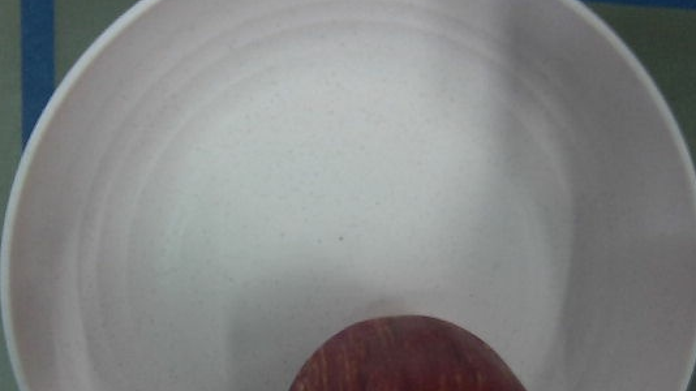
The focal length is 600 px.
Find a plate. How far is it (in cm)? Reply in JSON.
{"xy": [342, 127], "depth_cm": 18.4}
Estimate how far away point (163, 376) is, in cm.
19.5
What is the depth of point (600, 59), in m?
0.164
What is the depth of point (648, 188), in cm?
17.4
